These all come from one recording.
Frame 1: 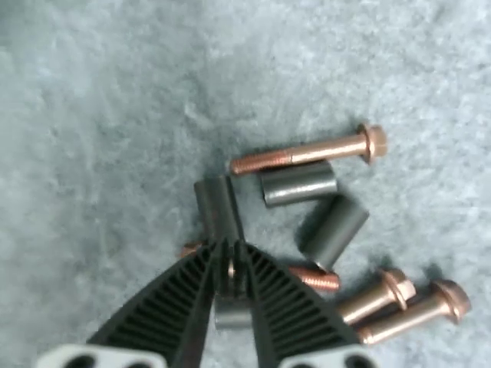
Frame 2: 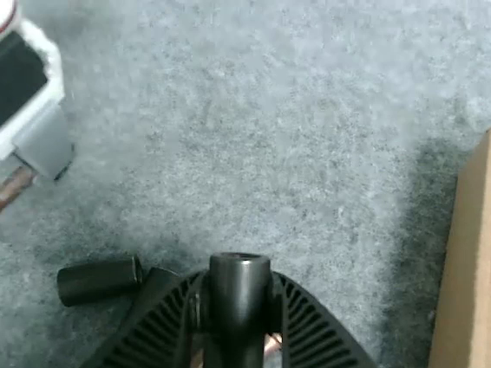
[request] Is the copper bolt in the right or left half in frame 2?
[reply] Left.
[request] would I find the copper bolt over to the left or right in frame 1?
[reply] Right.
